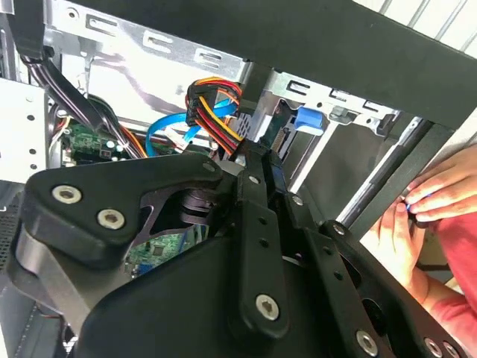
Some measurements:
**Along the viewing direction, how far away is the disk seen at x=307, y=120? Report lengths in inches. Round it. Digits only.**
7

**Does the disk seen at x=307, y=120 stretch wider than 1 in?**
Nope.

